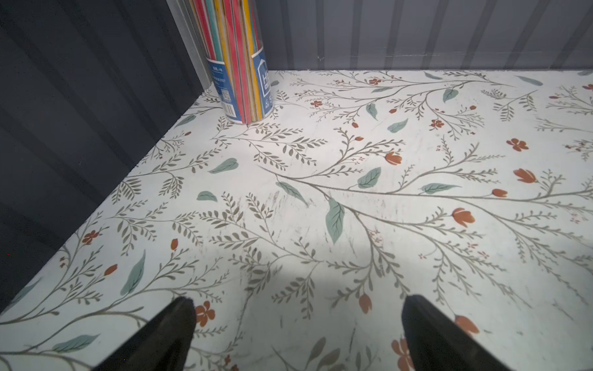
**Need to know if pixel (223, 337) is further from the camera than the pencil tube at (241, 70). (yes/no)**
No.

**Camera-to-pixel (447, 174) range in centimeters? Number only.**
20.0

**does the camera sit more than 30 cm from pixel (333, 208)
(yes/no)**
No.

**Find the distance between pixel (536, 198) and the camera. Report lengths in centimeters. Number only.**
17.5

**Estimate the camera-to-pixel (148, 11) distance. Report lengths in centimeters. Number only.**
31.1

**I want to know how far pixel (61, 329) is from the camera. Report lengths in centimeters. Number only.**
15.6

